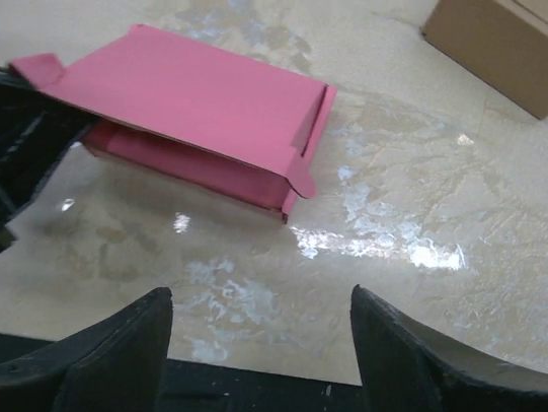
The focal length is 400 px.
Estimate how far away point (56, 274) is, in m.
0.239
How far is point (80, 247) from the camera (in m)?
0.241
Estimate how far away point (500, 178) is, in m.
0.240
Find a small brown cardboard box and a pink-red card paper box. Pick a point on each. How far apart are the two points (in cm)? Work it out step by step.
Small brown cardboard box: pixel (521, 45), depth ≈ 21.3 cm
Pink-red card paper box: pixel (217, 119), depth ≈ 17.3 cm
Gap across the image ≈ 16.8 cm
Depth gap = 21.3 − 17.3 = 4.0 cm
Distance = √(gap across the image² + depth gap²) = √(16.8² + 4.0²) = 17.3 cm
